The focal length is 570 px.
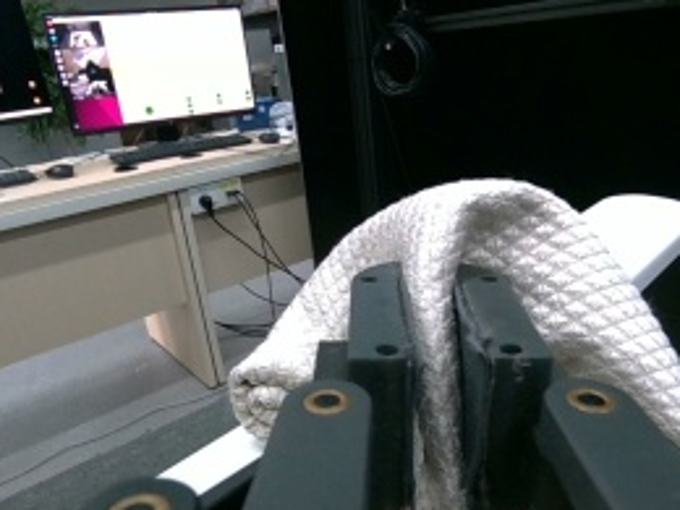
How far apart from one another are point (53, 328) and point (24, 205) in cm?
34.7

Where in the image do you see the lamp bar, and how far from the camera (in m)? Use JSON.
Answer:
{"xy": [647, 226], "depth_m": 0.189}

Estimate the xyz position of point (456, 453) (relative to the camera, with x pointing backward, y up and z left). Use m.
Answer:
(-0.085, -0.031, -0.018)

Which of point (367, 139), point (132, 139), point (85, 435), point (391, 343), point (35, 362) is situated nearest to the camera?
point (391, 343)

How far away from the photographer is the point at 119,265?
5.346 ft

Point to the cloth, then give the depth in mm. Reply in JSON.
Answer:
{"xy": [561, 278], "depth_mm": 102}

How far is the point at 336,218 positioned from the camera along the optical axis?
5.442 ft

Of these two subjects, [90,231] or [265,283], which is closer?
[90,231]

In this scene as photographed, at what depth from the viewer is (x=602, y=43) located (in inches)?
42.31

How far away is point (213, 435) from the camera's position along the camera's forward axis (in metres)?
1.66

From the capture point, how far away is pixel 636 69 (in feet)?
3.41

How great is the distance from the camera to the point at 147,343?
7.422 feet

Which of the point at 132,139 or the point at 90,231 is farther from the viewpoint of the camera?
the point at 132,139

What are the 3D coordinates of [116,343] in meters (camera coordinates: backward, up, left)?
(-2.294, -0.354, 0.881)

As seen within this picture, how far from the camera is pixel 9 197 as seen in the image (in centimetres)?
145.3

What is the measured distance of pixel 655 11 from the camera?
0.99m

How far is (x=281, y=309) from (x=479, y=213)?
7.314 feet

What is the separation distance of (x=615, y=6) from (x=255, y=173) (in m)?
1.10

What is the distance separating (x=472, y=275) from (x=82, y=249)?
1618mm
